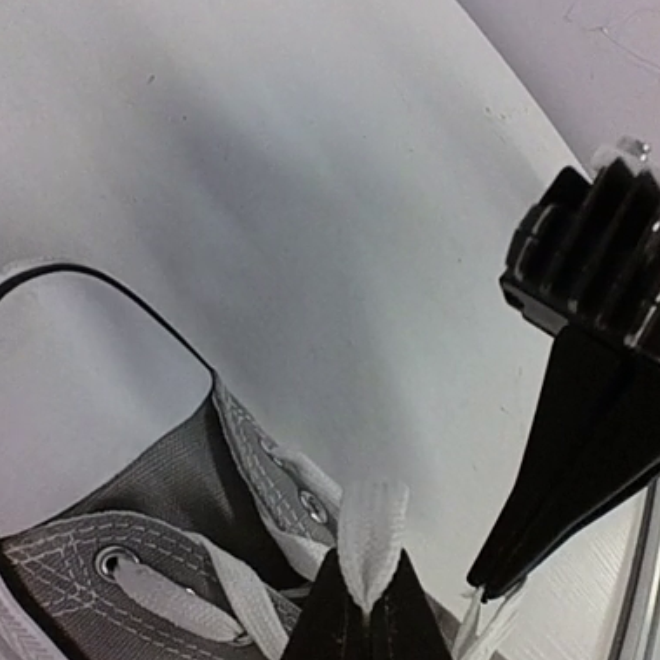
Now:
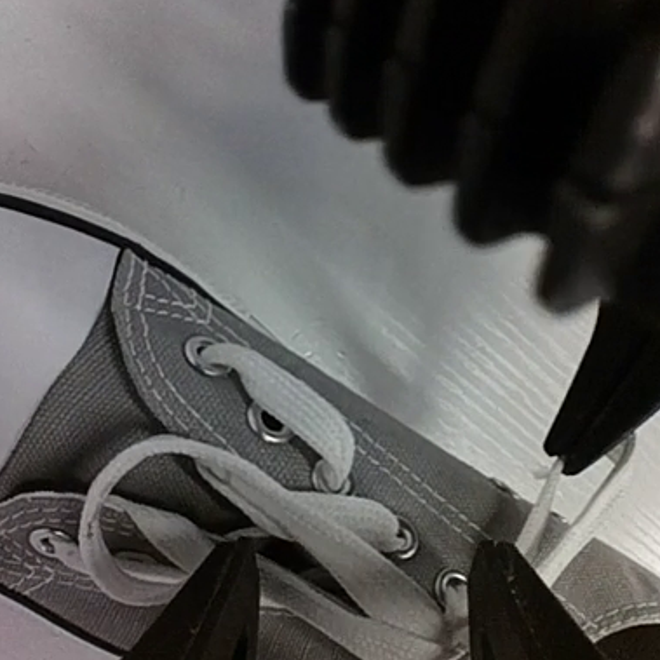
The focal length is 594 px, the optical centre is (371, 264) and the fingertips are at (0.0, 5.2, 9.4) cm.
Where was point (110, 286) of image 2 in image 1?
[212, 386]
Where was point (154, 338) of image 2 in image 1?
[243, 428]
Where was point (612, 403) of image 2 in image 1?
[525, 537]
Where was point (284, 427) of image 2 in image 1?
[322, 512]
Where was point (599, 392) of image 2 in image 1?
[518, 527]
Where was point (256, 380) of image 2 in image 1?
[311, 474]
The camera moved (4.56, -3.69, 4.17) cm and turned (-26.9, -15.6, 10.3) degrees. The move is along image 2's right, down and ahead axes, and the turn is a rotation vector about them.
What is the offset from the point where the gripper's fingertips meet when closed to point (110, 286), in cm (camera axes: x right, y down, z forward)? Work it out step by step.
In image 1: (212, 386)
Lens distortion: significant, but it mostly cancels in the depth
With the camera's turn undone = (212, 386) rotated by (26.9, 15.6, -10.3) degrees = (377, 114)
Shift in x = 377 - 110 = 267 px
Pixels from centre = 377 - 371 = 6 px
Depth = (focal length · move right - pixels from centre · move ahead) / shift = (594 · 4.56 - 6 · 4.17) / 267 = (2708.64 - 25.02) / 267 = 2683.62 / 267 = 10.1 cm
Right of the camera ≈ -4.7 cm
Down from the camera ≈ 0.4 cm
From the fingertips = (right, down, depth) - fingertips = (-4.7, 0.4, 10.1) - (0.0, 5.2, 9.4) = (-4.7, -4.8, 0.7) cm
Would the fingertips close on that exact spot? no
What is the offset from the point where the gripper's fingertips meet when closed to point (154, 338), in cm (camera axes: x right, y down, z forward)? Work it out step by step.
In image 1: (243, 428)
Lens distortion: small
With the camera's turn undone = (243, 428) rotated by (26.9, 15.6, -10.3) degrees = (415, 148)
Shift in x = 415 - 154 = 261 px
Pixels from centre = 415 - 371 = 44 px
Depth = (focal length · move right - pixels from centre · move ahead) / shift = (594 · 4.56 - 44 · 4.17) / 261 = (2708.64 - 183.48) / 261 = 2525.16 / 261 = 9.7 cm
Right of the camera ≈ -3.7 cm
Down from the camera ≈ 1.3 cm
From the fingertips = (right, down, depth) - fingertips = (-3.7, 1.3, 9.7) - (0.0, 5.2, 9.4) = (-3.7, -3.9, 0.3) cm
Would the fingertips close on that exact spot? no
